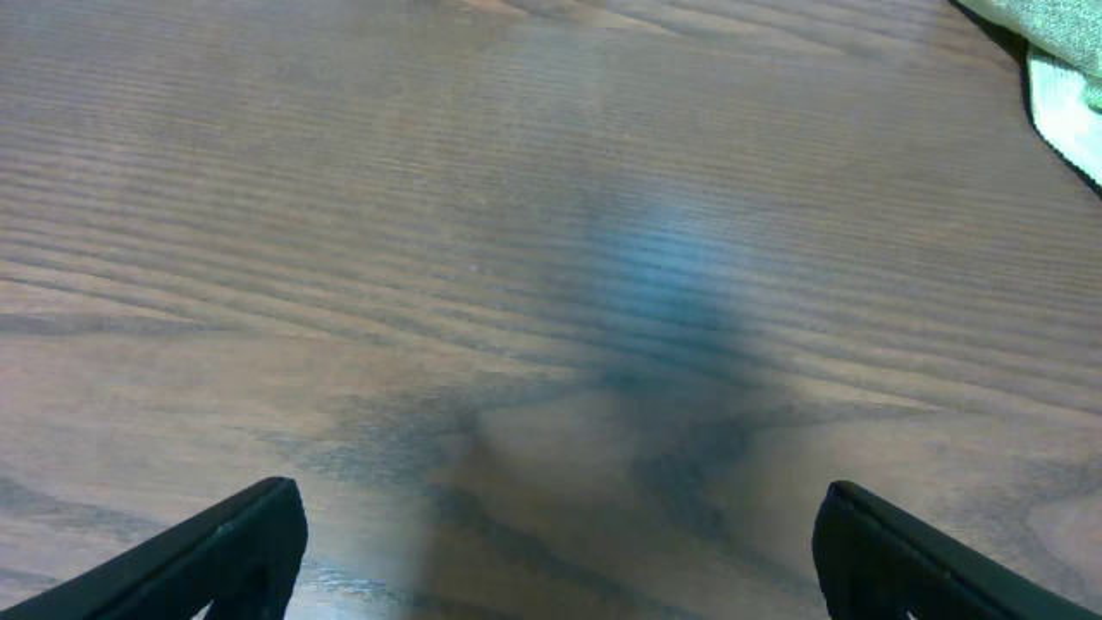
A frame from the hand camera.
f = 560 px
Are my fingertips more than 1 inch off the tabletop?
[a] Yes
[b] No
[a]
